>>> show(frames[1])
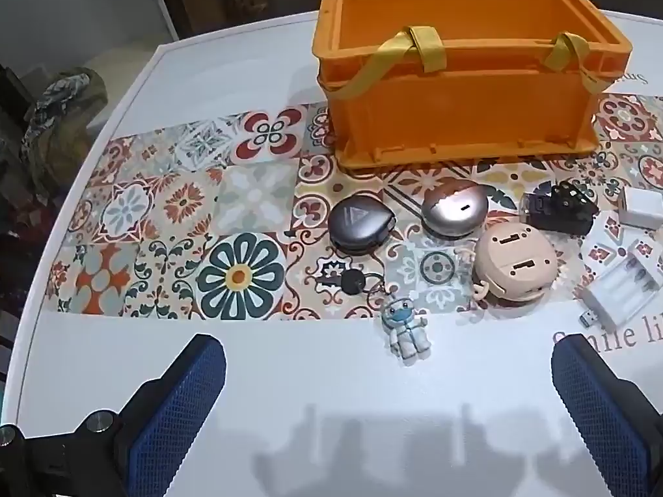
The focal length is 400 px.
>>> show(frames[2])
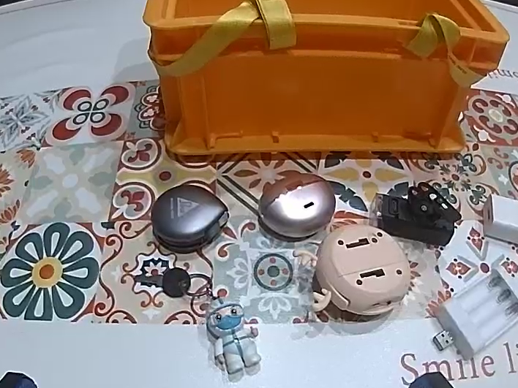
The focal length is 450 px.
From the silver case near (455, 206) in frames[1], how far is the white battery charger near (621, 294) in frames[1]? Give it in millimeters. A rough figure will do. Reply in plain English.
171 mm
